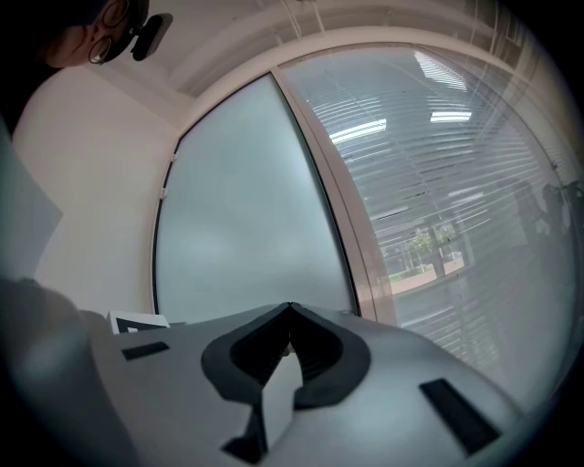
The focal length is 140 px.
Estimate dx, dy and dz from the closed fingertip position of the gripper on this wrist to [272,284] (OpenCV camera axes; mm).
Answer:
(-39, 63, 196)

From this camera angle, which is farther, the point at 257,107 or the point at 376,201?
the point at 257,107

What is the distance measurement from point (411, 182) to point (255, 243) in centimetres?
38.2

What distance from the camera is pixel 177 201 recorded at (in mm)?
551

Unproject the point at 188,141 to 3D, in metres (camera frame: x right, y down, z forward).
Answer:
(-0.701, -0.619, 0.692)

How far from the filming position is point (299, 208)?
311 millimetres

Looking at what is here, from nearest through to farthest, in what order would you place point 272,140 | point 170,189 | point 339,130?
point 339,130 < point 272,140 < point 170,189

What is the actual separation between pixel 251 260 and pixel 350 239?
0.236 meters

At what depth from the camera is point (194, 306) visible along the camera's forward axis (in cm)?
38.4

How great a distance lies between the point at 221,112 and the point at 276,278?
0.973 metres

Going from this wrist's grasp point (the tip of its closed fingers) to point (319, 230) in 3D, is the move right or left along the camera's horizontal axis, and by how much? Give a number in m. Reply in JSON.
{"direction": "right", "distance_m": 0.064}

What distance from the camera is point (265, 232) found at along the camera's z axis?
0.333 m

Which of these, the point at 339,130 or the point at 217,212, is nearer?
the point at 339,130

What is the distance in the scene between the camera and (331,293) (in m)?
0.255

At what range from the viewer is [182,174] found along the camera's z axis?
0.598 metres

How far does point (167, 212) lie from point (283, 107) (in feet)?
2.450

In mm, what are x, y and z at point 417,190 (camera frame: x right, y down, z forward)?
(257, -90, 219)

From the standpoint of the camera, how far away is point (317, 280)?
269 mm

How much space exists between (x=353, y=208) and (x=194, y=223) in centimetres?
52.2

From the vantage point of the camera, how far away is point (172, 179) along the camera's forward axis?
64.4cm

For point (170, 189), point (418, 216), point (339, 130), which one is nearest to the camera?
point (418, 216)

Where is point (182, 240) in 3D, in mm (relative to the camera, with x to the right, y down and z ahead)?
(-445, 27, 467)

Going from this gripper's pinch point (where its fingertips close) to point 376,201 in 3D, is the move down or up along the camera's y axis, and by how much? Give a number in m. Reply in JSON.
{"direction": "up", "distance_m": 0.118}

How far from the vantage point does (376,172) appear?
257mm

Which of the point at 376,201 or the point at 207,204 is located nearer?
the point at 376,201

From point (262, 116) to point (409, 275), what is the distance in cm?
67.9

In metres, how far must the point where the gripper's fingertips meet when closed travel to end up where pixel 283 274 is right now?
0.195
